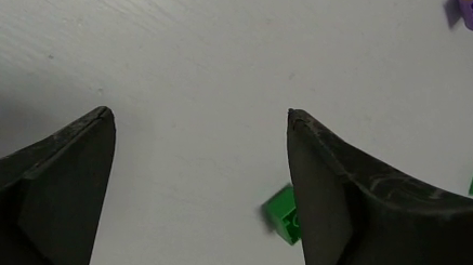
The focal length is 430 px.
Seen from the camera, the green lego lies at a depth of 0.322 m.
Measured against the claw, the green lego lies right.
